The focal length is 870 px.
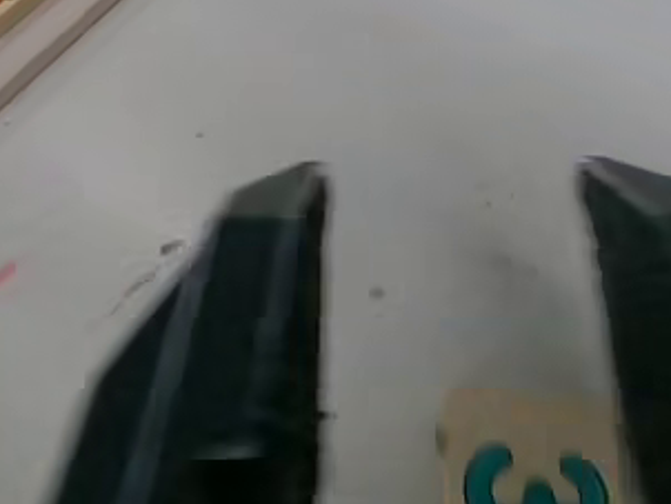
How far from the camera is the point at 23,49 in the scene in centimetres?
18.8

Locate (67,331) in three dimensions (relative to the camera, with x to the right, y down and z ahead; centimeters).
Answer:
(-4.5, 1.3, 15.1)

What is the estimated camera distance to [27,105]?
18.2cm

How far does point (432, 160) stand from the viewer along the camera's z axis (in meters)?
0.169

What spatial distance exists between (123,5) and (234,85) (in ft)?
0.127

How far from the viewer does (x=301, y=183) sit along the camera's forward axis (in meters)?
0.091

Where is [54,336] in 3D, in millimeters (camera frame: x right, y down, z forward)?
(-47, 14, 151)

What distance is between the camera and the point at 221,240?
81 millimetres

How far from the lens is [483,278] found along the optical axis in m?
0.153

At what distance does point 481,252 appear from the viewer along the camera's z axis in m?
0.156

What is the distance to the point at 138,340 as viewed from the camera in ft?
0.245

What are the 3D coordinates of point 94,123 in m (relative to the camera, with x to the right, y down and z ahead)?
(-0.050, -0.027, 0.178)

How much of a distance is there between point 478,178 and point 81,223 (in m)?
0.075

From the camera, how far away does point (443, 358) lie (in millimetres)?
145
